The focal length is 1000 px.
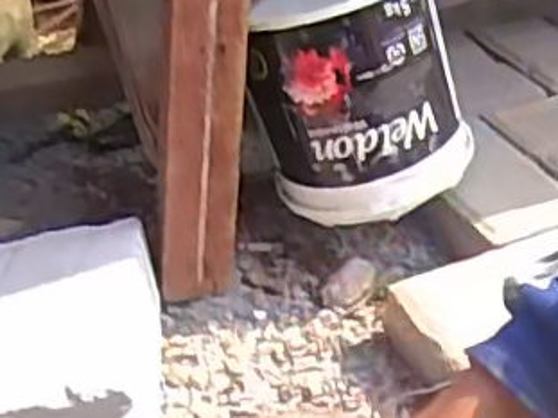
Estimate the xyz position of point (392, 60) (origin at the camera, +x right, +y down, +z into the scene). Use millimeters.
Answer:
(89, -117, 781)

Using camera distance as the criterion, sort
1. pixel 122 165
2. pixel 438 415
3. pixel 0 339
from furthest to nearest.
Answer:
pixel 122 165 > pixel 0 339 > pixel 438 415

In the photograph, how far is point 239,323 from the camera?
0.834 m

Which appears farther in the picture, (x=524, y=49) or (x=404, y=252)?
(x=524, y=49)

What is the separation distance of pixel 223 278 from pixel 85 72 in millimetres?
258

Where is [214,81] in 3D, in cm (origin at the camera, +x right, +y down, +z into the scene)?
(-4.7, -9.5, 75.9)

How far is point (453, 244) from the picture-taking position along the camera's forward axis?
2.971ft

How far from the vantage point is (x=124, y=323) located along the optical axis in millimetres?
780

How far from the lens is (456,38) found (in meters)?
1.059

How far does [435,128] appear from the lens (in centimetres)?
82.2

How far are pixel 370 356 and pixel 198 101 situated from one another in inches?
9.31

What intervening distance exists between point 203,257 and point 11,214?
252 millimetres

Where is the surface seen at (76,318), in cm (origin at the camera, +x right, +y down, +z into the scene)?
(-14.5, 8.0, 77.0)

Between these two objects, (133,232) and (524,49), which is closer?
(133,232)

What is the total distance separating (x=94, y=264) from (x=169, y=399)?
11.4 cm

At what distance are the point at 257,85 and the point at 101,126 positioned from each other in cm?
40.1

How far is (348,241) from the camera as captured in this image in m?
0.899

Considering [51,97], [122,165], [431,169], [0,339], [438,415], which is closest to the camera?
[438,415]

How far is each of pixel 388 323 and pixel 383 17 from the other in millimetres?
247

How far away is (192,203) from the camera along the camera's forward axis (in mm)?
798

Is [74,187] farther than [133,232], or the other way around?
[74,187]

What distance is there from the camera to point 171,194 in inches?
31.10

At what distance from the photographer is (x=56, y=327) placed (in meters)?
0.760
